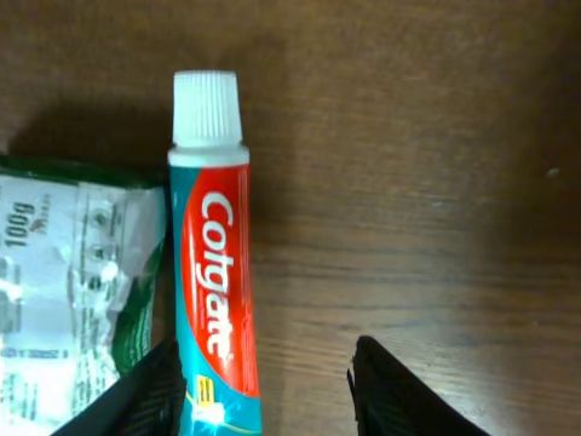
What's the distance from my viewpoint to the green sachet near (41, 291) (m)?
0.09 meters
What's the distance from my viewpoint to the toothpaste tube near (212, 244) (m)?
0.10 meters
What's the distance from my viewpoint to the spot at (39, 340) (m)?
0.09 meters
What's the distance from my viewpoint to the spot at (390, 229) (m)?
0.12 meters
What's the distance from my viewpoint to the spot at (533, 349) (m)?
0.13 meters
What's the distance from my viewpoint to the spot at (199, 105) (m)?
0.09 meters
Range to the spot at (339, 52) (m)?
0.11 meters
